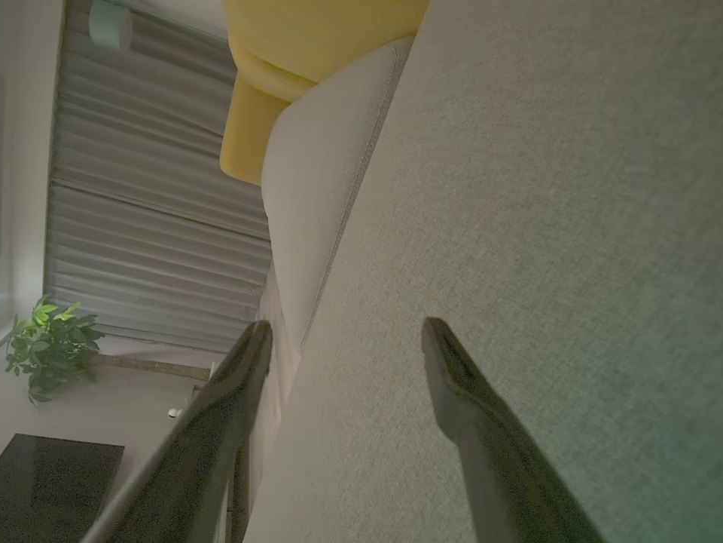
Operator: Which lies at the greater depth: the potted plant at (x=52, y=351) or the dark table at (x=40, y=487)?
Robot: The potted plant is the farther one.
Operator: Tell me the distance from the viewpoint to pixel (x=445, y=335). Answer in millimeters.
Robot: Around 96mm.
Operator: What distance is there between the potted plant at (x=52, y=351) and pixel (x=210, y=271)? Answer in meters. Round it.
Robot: Roughly 1.50m in a straight line.
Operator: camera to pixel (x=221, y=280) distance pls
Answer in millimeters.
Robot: About 3820mm.
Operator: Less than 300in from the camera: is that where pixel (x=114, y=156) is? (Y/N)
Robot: Y
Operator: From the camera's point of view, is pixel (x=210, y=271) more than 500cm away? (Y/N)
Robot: N
